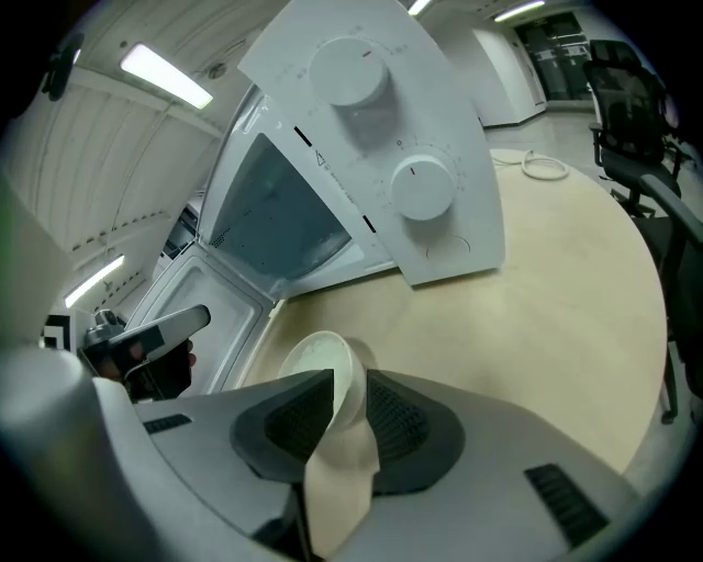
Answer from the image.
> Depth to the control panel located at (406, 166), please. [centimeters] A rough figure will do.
~8 cm.
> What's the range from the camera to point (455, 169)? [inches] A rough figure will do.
~3 in.
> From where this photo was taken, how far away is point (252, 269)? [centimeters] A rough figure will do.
~36 cm.
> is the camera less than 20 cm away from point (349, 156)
Yes.
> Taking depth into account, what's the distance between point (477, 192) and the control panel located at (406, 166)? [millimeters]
~49 mm.
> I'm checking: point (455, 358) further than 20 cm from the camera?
No.
